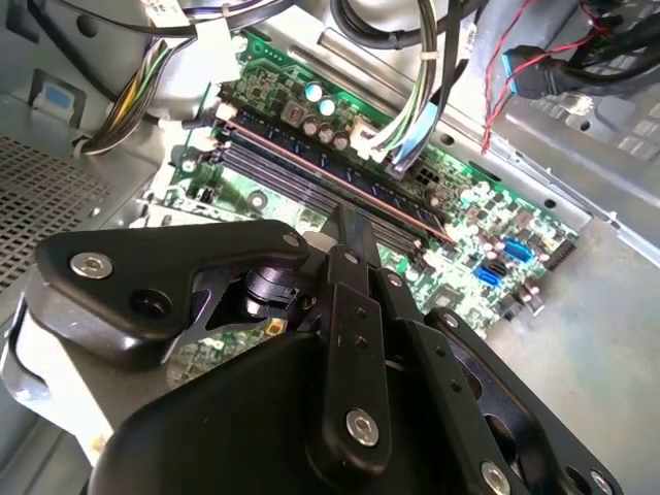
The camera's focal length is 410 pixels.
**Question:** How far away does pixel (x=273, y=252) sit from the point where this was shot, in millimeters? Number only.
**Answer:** 105

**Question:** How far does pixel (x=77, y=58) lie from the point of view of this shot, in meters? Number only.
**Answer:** 0.212

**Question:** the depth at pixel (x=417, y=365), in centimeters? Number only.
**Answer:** 8.6

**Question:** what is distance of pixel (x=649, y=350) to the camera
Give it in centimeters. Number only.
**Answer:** 20.5

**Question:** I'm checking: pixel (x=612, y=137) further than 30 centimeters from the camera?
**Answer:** Nope

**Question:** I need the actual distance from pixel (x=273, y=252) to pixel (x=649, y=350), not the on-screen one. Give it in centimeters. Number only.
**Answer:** 20.9

